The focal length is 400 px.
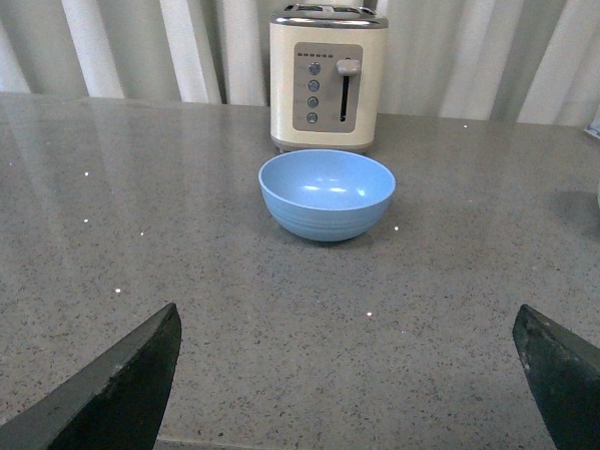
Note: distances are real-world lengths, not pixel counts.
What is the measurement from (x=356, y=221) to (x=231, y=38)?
1.806ft

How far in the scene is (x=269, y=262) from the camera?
0.366 metres

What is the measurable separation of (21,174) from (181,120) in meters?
0.285

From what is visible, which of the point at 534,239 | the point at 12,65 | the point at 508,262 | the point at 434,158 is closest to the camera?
the point at 508,262

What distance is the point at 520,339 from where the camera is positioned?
0.317 feet

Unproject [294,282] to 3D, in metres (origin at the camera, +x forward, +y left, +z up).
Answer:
(0.342, 0.004, -0.049)

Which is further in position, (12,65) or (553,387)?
(12,65)

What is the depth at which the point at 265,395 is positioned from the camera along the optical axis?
0.247 meters

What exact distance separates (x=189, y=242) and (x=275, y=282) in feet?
0.349

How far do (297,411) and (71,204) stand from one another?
1.187 ft

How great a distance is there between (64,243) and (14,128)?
41.9cm

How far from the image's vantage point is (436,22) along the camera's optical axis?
71.6 cm

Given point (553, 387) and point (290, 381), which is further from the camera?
point (290, 381)

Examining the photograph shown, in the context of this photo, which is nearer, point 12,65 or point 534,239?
point 534,239

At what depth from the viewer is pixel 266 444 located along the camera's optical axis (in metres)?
0.220

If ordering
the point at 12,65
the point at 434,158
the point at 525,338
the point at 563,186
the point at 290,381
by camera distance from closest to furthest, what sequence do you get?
the point at 525,338 < the point at 290,381 < the point at 563,186 < the point at 434,158 < the point at 12,65

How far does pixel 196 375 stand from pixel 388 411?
123 millimetres

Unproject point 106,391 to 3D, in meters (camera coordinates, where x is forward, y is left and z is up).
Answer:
(0.069, 0.034, -0.029)

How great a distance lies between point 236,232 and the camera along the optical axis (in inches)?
16.11

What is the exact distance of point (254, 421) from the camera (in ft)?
0.761

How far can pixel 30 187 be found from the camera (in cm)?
48.8

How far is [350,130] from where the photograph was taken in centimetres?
54.2

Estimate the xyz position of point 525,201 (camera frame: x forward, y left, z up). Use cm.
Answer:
(48.4, -27.7, 2.8)
